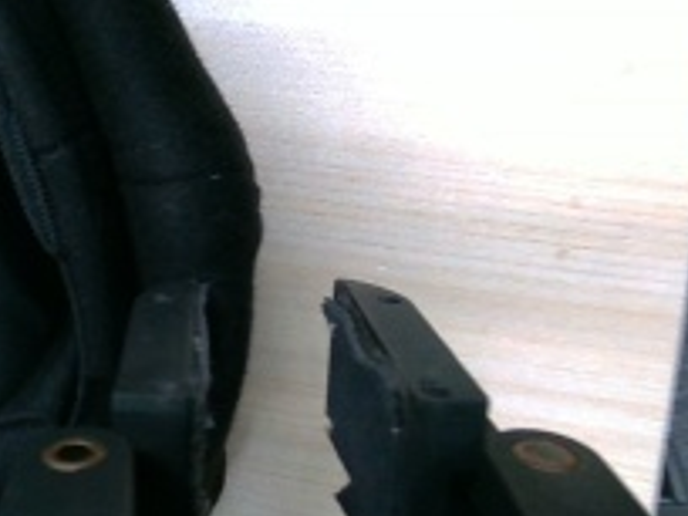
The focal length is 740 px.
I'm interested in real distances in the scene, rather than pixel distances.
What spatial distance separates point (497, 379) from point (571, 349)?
0.018 metres

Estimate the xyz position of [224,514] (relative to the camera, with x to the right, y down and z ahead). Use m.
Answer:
(-0.029, 0.063, 0.174)

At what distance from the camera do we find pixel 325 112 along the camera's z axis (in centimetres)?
17.9

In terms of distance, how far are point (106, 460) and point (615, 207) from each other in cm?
14.4

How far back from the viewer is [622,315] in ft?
0.596

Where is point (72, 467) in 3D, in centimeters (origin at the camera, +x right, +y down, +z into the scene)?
(-2.6, 2.0, 6.7)

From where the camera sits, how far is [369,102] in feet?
0.588

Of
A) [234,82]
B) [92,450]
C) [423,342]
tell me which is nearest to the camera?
[92,450]

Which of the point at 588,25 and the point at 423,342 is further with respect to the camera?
the point at 588,25

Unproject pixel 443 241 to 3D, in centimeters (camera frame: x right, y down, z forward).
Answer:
(2.2, -0.4, 17.9)

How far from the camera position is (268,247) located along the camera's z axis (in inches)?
6.96

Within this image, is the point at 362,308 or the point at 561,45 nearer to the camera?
the point at 362,308

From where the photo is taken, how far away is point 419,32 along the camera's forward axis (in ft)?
0.592

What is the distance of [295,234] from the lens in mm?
177

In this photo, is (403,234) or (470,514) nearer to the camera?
(470,514)

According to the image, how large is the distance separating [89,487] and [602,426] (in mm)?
143

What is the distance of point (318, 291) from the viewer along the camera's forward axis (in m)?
0.177

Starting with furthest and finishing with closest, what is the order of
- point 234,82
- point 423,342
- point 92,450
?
point 234,82, point 423,342, point 92,450

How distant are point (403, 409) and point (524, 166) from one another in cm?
11.3

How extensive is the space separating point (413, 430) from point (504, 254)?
0.108 m

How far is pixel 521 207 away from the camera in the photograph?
7.12 inches

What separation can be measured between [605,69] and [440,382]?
0.412ft

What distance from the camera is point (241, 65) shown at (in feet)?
0.582
